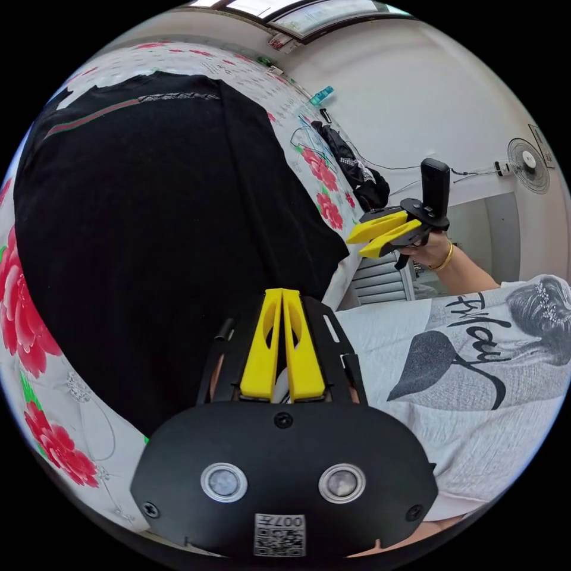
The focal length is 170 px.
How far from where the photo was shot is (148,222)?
126 mm

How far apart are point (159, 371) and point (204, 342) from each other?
54 millimetres

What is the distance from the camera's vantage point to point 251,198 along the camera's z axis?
8.61 inches

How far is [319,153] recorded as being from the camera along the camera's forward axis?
0.509 metres

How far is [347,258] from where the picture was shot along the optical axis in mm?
430

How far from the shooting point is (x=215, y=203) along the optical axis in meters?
0.183

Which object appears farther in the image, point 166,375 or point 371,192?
point 371,192

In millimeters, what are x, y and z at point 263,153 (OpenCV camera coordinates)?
(-47, -270, 263)

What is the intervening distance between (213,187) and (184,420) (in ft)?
0.786

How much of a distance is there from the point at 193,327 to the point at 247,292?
7.1cm

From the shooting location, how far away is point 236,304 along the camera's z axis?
178 mm

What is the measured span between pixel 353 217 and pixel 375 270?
102.7 centimetres

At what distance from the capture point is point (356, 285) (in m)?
1.574

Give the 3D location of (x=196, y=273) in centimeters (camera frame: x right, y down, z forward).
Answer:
(-9.3, -1.8, 15.6)

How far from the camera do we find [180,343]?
13.4 cm

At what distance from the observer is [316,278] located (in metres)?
0.299

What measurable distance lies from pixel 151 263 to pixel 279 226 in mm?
188

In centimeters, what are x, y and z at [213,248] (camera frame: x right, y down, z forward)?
(-8.2, -4.7, 17.3)

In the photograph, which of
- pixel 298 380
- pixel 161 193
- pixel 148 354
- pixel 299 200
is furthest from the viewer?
pixel 299 200

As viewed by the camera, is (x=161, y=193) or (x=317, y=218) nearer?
(x=161, y=193)

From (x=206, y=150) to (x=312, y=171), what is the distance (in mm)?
342

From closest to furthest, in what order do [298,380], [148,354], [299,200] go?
[298,380]
[148,354]
[299,200]

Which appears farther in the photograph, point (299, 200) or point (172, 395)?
point (299, 200)
